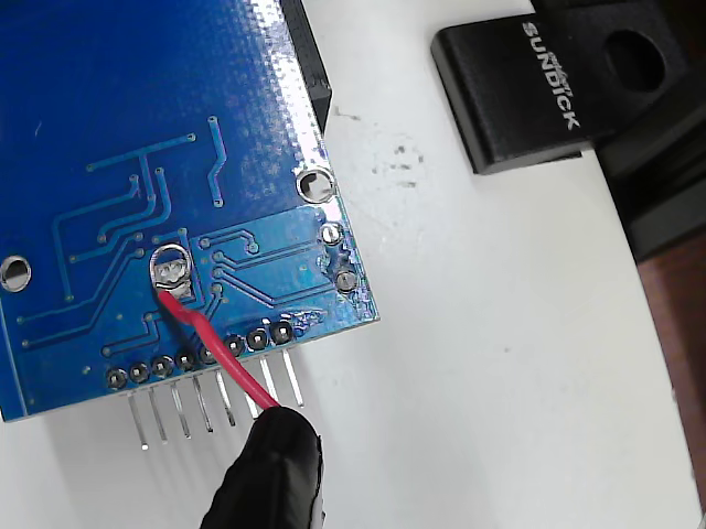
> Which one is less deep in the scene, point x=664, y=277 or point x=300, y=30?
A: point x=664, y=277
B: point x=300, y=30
B
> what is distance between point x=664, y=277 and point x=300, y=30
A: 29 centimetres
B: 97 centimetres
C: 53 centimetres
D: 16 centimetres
D
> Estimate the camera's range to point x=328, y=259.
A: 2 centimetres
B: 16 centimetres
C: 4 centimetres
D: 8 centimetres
B
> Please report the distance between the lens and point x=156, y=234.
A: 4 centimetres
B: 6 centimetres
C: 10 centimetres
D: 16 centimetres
D
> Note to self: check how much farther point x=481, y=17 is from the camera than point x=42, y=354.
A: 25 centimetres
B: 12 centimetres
B
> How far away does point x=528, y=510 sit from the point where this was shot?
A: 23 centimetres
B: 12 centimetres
A
